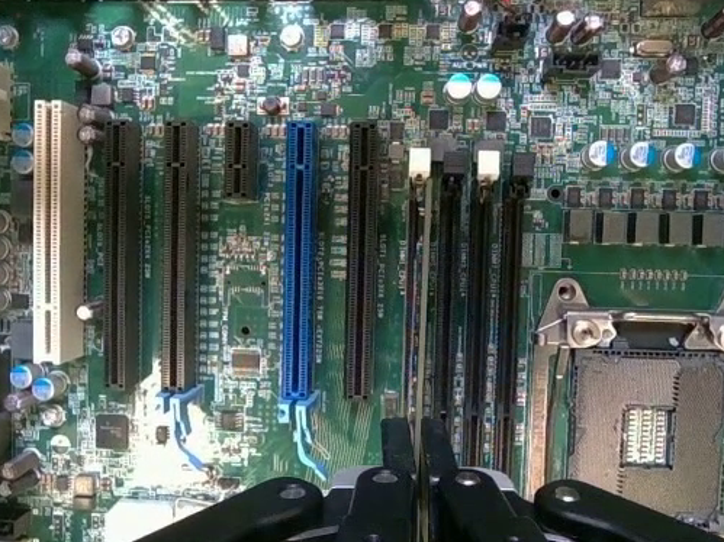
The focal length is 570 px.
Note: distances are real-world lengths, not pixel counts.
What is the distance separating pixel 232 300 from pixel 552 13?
0.142 m

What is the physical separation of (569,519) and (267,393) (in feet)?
0.401

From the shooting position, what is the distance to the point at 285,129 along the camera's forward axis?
192 millimetres

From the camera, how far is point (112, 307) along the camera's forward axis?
0.191 meters

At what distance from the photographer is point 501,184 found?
184mm

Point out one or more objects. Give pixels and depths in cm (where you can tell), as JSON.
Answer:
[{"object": "open processor socket", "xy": [649, 423], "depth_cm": 18.6}, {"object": "ram", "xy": [421, 300]}, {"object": "motherboard", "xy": [269, 271], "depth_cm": 19.5}]

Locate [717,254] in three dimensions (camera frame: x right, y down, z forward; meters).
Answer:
(0.116, -0.005, 0.183)

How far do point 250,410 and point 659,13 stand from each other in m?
0.188

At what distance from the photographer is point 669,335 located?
18.4 centimetres

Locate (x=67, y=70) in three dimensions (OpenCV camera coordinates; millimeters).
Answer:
(-102, -70, 196)

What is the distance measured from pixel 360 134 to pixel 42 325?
0.394ft

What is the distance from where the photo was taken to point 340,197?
19.2cm

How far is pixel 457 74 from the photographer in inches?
7.09

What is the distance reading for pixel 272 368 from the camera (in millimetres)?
197

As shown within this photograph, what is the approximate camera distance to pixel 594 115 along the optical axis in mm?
184

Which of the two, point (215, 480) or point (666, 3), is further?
point (215, 480)

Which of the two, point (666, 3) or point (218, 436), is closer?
point (666, 3)
